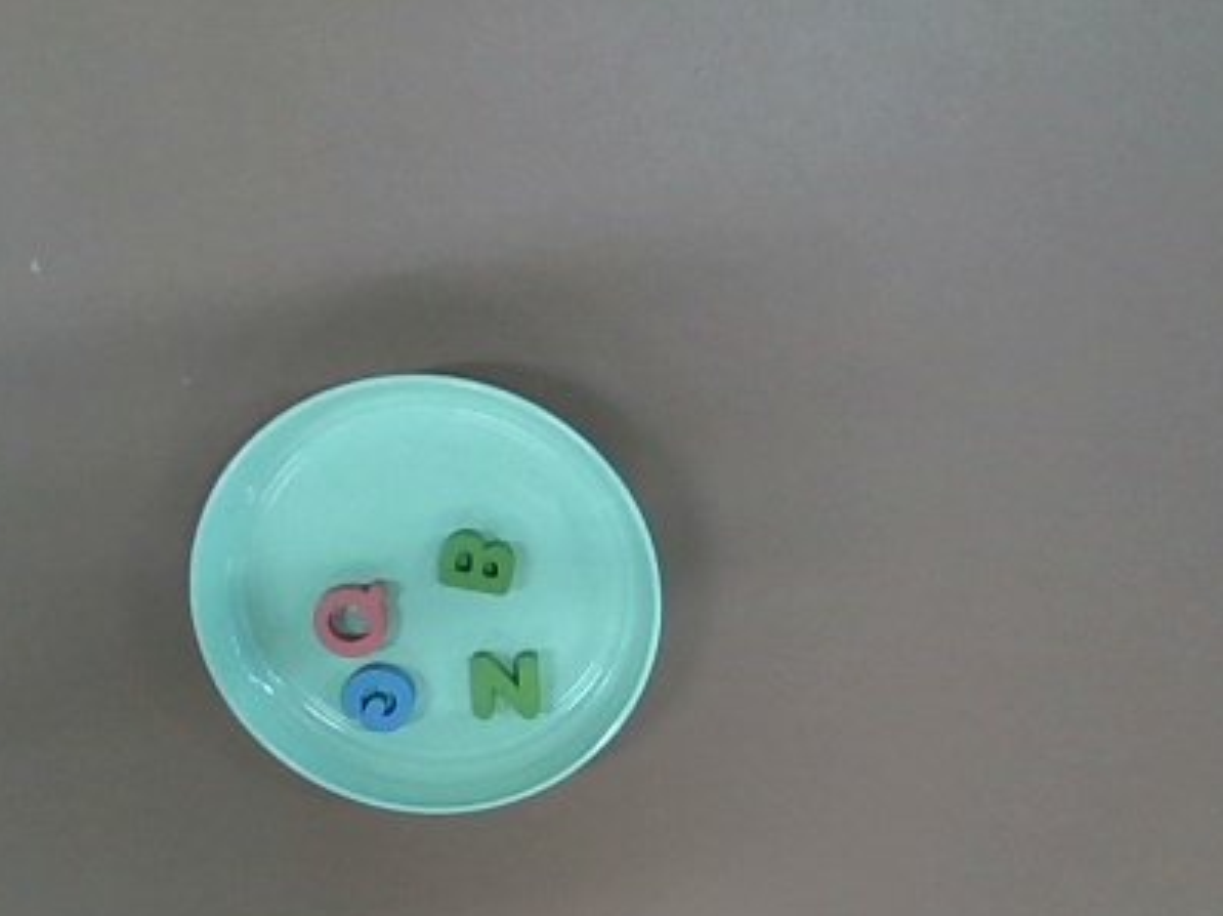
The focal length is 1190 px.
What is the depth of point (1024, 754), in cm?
56.3
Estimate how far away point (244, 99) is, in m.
0.461
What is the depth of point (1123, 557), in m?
0.534
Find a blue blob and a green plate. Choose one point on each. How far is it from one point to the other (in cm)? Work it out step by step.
Blue blob: at (379, 699), depth ~ 53.2 cm
Green plate: at (351, 490), depth ~ 50.7 cm
Gap across the image ~ 9.3 cm
Depth gap = 53.2 - 50.7 = 2.5 cm
Total distance = sqrt(gap across the image**2 + depth gap**2) = sqrt(9.3**2 + 2.5**2) = 9.6 cm
